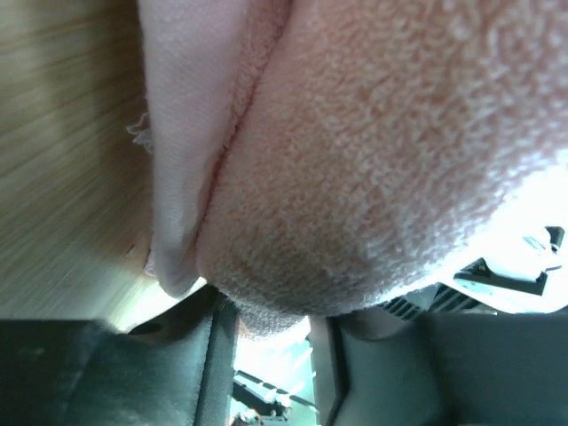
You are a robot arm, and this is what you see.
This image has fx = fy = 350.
Query: camera distance: the surface at (x=324, y=358) less than the surface at (x=429, y=240)?
A) Yes B) No
Result: B)
Query: Depth of the surface at (x=417, y=365) from the viewer?
A) 7.4 cm B) 4.0 cm
Result: B)
Query: What's the camera depth reading for the surface at (x=314, y=263)?
A) 19.2 cm B) 7.6 cm C) 12.1 cm D) 4.8 cm
Result: B)
